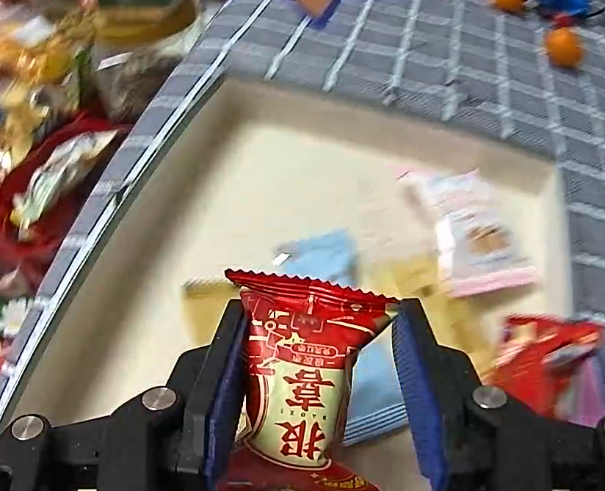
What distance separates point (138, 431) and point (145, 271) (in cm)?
14.0

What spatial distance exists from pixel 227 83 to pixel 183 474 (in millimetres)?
224

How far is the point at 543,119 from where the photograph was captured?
11.24 inches

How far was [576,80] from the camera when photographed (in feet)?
1.049

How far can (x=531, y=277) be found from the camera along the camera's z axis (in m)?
0.201

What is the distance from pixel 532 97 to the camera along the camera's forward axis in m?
0.299

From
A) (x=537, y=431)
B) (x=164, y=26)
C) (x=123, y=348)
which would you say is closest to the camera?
(x=537, y=431)

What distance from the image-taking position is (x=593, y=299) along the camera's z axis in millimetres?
208

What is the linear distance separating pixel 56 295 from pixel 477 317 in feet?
0.580

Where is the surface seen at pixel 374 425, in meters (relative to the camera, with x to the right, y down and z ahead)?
(0.026, 0.068, 0.158)

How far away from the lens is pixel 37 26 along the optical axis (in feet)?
1.465

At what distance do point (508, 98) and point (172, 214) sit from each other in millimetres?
248

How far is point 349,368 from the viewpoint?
0.352ft

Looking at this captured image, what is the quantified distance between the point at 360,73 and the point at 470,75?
0.289 feet

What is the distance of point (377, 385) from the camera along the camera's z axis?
0.166 meters

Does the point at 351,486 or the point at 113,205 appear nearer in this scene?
the point at 351,486

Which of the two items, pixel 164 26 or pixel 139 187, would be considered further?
pixel 164 26

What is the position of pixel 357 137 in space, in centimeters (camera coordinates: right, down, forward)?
(3.2, -6.2, 25.5)

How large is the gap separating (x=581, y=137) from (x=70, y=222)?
0.420 metres

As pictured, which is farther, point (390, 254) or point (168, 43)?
point (168, 43)

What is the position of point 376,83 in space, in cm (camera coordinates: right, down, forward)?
(5.1, -11.1, 29.4)

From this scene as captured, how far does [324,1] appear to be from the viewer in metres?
0.357

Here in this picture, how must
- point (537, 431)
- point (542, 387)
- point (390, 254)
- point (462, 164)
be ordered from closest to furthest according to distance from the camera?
point (537, 431) → point (542, 387) → point (390, 254) → point (462, 164)
